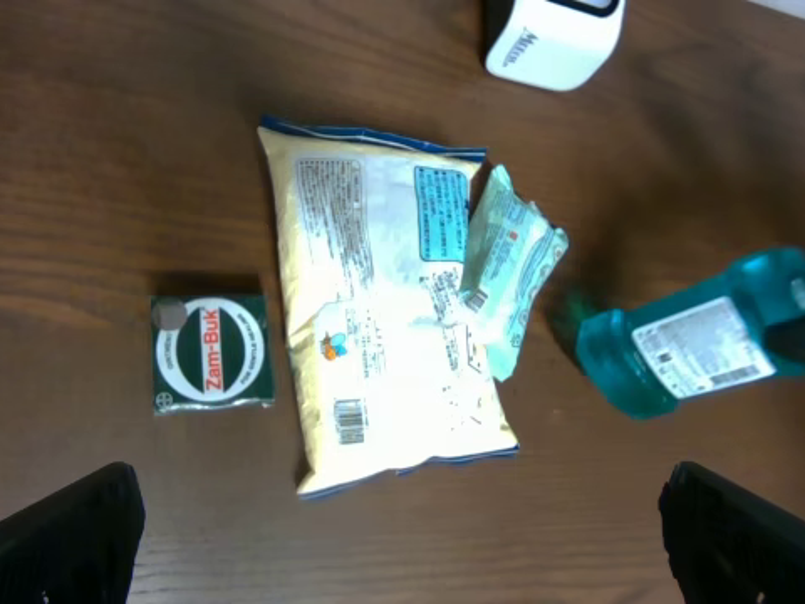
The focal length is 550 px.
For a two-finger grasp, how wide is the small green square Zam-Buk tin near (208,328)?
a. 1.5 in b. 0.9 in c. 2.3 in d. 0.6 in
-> c.
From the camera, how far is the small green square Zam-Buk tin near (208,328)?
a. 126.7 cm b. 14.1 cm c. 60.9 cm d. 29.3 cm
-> d.
